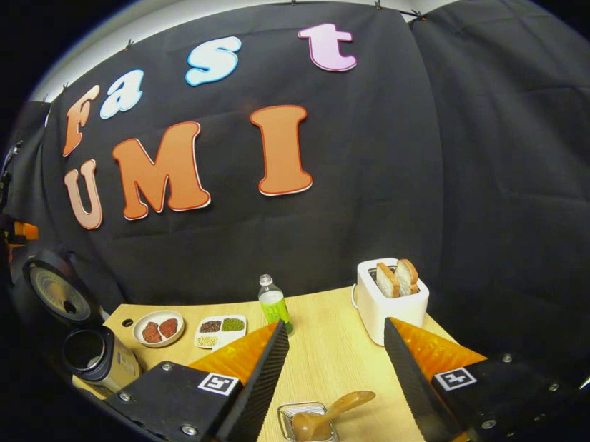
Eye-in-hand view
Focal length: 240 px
Farther one, the white toaster seen at [390, 305] or the green bottle seen at [274, 306]?
Answer: The green bottle
Farther one, the wooden table seen at [330, 351] or the surface at [401, 336]?
Answer: The wooden table seen at [330, 351]
Farther one, the surface at [505, 190] or the surface at [392, 210]?
Answer: The surface at [392, 210]
Farther one, the surface at [420, 165] or the surface at [194, 81]?
Answer: The surface at [420, 165]
Please tell me the depth of the surface at [419, 107] as seen from the camera.
Answer: About 66.9 cm
Determine the distance from the green bottle seen at [274, 306] to the wooden table seen at [330, 351].
Answer: About 18.5 cm
